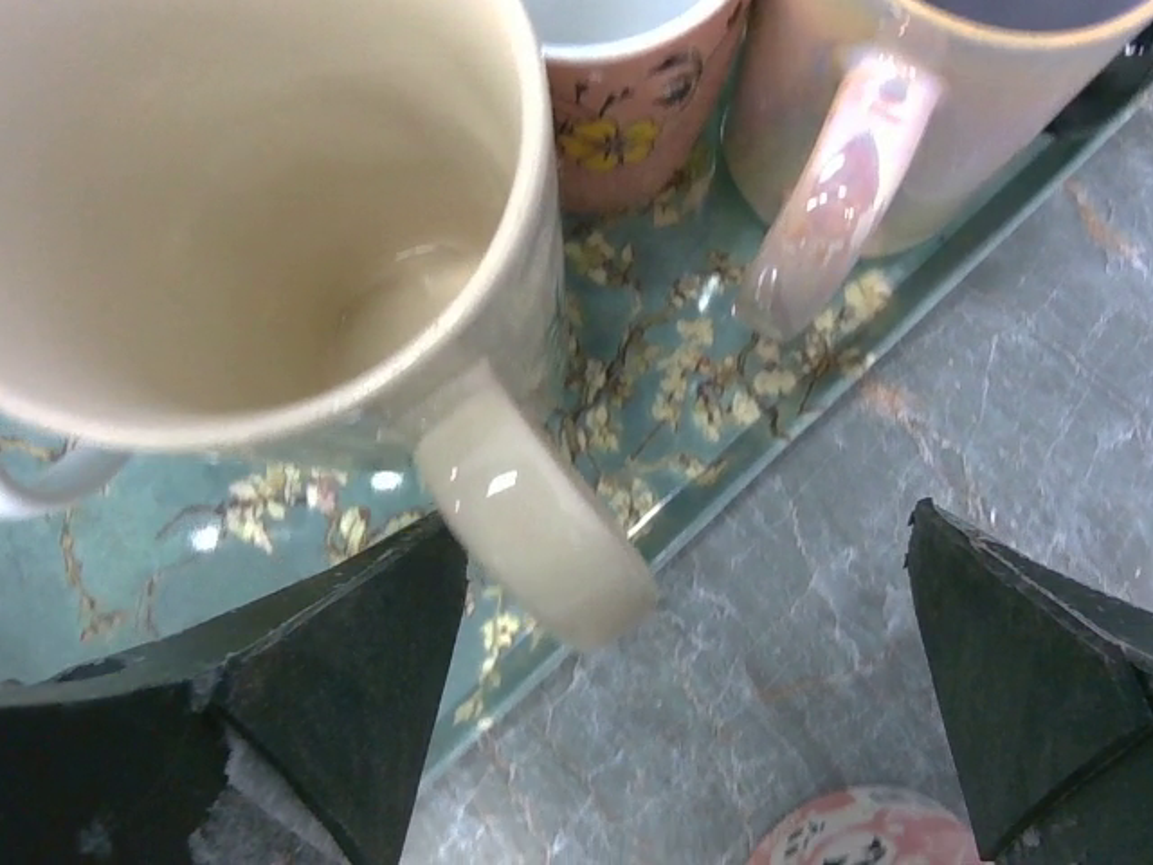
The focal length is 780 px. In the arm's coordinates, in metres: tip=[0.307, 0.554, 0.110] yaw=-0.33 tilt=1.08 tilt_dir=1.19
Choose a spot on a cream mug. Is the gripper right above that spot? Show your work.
Cream mug: pixel (898, 91)
Spot straight below the gripper: (659, 546)
Offset right in the image ≈ 0.039 m
Offset up in the image ≈ 0.082 m
Image right, in the arm's axes = (cos(yaw), sin(yaw)) = (cos(-0.33), sin(-0.33)) = (0.946, -0.324)
Image up, in the arm's axes = (-sin(yaw), cos(yaw)) = (0.324, 0.946)
Move = offset right × image right + offset up × image up = 0.039 × (0.946, -0.324) + 0.082 × (0.324, 0.946) = (0.063, 0.065) m
New position = tip + move = (0.307, 0.554) + (0.063, 0.065) = (0.370, 0.619) m
Distance to move = √(0.063² + 0.065²) = 0.091 m
Lined up (within 0.02 m)? 0.091 ≥ 0.02, so no
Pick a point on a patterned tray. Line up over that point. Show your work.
Patterned tray: pixel (65, 586)
Spot straight below the gripper: (659, 546)
Offset right in the image ≈ -0.171 m
Offset up in the image ≈ -0.012 m
Image right, in the arm's axes = (cos(yaw), sin(yaw)) = (cos(-0.33), sin(-0.33)) = (0.946, -0.324)
Image up, in the arm's axes = (-sin(yaw), cos(yaw)) = (0.324, 0.946)
Move = offset right × image right + offset up × image up = -0.171 × (0.946, -0.324) + (-0.012) × (0.324, 0.946) = (-0.166, 0.044) m
New position = tip + move = (0.307, 0.554) + (-0.166, 0.044) = (0.141, 0.598) m
Distance to move = √((-0.166)² + 0.044²) = 0.172 m
Lined up already (within 0.02 m)? 0.172 ≥ 0.02, so no
